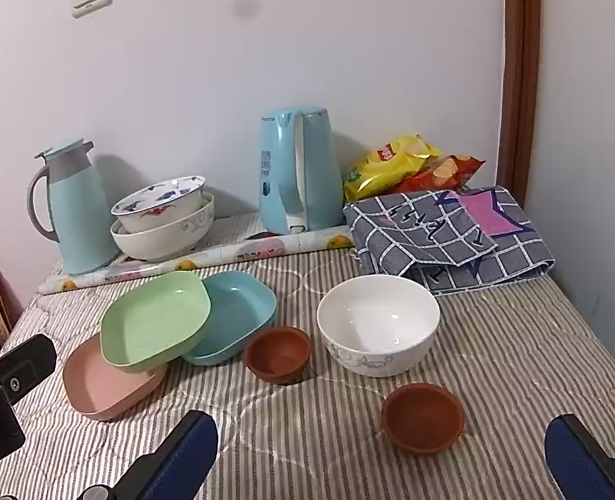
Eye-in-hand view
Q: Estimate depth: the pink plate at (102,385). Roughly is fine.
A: around 0.41 metres
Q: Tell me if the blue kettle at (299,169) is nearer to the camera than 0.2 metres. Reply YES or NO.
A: NO
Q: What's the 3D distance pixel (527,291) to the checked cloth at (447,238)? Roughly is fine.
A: around 0.14 metres
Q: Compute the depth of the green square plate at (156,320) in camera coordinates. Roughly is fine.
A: around 0.45 metres
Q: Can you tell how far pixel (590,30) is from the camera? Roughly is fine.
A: around 0.42 metres
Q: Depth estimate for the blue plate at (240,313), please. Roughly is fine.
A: around 0.49 metres
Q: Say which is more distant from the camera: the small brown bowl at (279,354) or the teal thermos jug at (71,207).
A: the teal thermos jug
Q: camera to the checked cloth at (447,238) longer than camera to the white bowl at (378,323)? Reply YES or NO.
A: YES
